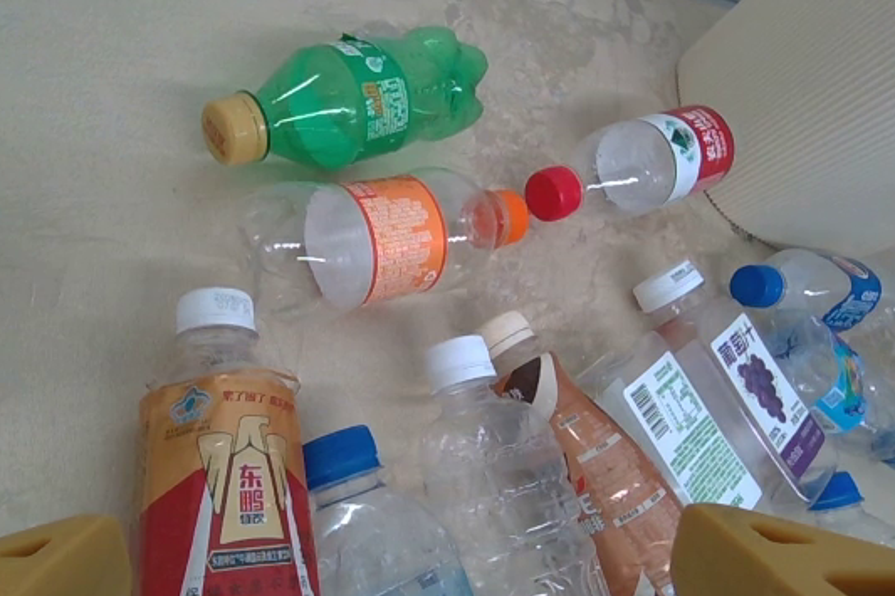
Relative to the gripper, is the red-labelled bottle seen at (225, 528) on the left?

yes

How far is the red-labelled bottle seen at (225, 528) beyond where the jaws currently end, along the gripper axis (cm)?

The along-axis distance from the fingertips to the red-labelled bottle seen at (225, 528) works out to 8.3 centimetres.

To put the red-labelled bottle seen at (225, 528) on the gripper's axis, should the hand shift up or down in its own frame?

In gripper coordinates, the vertical direction toward the red-labelled bottle seen at (225, 528) is down.

